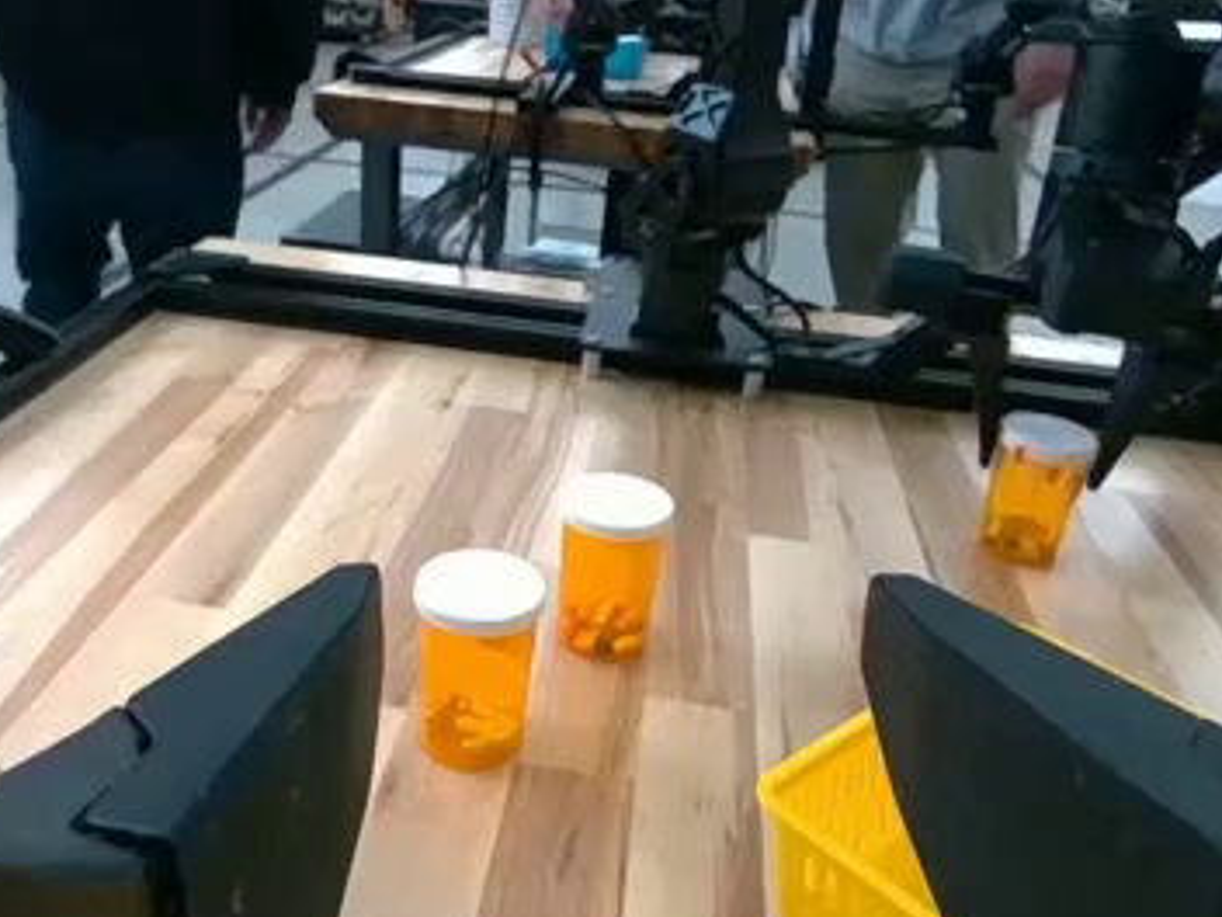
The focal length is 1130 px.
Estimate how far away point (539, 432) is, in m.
0.661
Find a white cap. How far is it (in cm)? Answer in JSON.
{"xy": [480, 588], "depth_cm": 38.2}
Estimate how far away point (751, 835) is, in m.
0.379
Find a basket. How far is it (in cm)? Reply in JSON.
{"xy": [859, 915], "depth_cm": 30.4}
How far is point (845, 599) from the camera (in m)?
0.518
